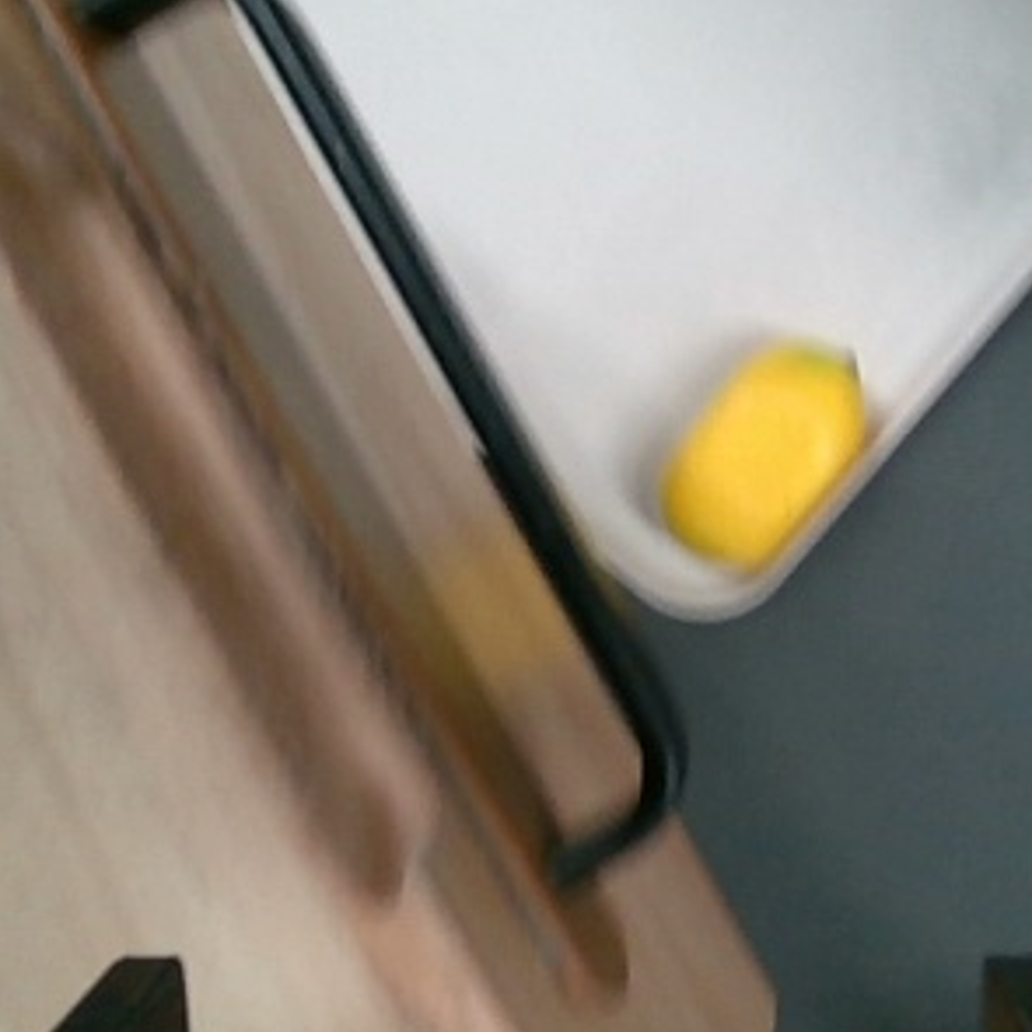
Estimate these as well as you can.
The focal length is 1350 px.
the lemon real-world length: 7.9 centimetres
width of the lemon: 4.8 centimetres
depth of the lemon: 42.7 centimetres
